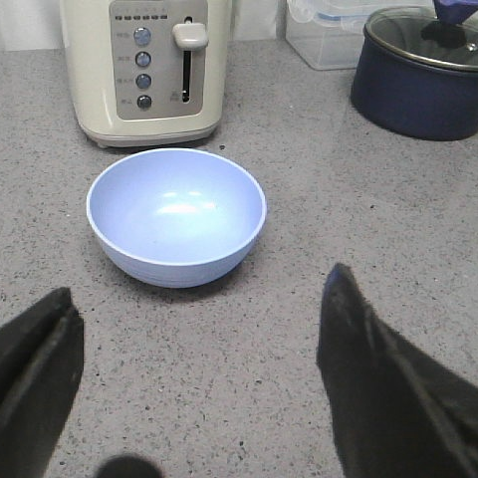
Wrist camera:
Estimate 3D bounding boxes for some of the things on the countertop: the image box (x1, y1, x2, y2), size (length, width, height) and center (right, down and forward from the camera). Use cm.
1. light blue bowl: [87, 148, 267, 288], [12.9, 12.8, 5.6], [-4.9, -1.0, 38.0] cm

